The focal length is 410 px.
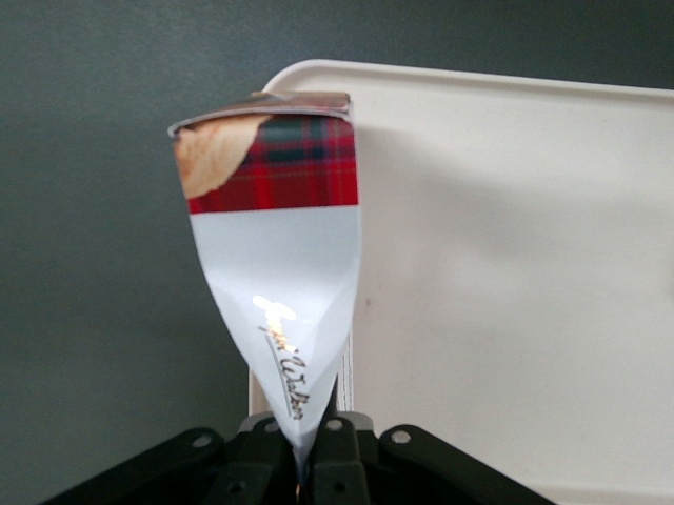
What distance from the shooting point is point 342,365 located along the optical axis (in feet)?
0.856

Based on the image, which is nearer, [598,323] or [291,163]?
[291,163]

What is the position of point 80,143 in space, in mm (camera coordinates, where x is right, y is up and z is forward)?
(-144, 64, 225)

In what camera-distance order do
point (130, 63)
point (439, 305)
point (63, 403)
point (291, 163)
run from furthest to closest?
1. point (63, 403)
2. point (439, 305)
3. point (130, 63)
4. point (291, 163)

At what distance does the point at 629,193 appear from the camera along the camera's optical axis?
23.2 cm

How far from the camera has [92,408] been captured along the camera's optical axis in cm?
28.1

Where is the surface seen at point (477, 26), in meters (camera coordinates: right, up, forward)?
(0.070, 0.118, 0.207)

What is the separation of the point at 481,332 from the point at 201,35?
0.765ft

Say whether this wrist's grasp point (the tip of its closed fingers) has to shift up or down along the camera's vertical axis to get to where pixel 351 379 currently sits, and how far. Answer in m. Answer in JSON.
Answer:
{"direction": "down", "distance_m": 0.026}

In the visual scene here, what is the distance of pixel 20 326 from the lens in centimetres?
26.1

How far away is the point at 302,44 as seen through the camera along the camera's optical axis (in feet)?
0.687

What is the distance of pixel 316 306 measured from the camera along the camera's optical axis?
0.105 meters

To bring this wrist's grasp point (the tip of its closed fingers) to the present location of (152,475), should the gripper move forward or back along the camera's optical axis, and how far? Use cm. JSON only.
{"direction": "back", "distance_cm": 6.9}

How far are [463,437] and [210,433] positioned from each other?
0.735ft

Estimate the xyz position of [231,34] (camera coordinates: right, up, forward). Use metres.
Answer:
(-0.056, 0.115, 0.208)

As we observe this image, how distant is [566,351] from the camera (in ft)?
0.860

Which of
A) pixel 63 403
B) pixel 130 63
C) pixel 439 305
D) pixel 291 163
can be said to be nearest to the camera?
pixel 291 163

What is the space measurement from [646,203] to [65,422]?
15.76 inches

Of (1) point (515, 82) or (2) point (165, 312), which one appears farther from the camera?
(2) point (165, 312)

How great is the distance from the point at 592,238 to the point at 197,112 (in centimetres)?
23.7

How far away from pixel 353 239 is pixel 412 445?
0.180 ft

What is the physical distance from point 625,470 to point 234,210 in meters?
0.343

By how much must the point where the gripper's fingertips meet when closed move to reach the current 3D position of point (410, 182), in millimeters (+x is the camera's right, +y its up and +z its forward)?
(52, 95, 66)

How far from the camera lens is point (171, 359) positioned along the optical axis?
0.879 feet

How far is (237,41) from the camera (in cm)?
20.9

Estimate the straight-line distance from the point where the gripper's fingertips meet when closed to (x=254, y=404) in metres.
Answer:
0.112

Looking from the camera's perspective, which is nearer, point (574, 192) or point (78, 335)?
point (574, 192)
